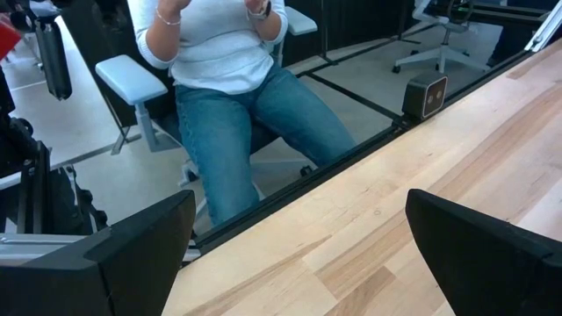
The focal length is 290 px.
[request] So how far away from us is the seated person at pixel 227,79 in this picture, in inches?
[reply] 25.9 inches, roughly.
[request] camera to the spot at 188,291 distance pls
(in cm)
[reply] 22.2 centimetres or so.
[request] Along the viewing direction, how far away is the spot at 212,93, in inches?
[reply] It's 25.7 inches away.
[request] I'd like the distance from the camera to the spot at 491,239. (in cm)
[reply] Approximately 6.9 centimetres.
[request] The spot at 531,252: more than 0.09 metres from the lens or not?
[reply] nope
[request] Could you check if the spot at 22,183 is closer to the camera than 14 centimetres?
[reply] nope
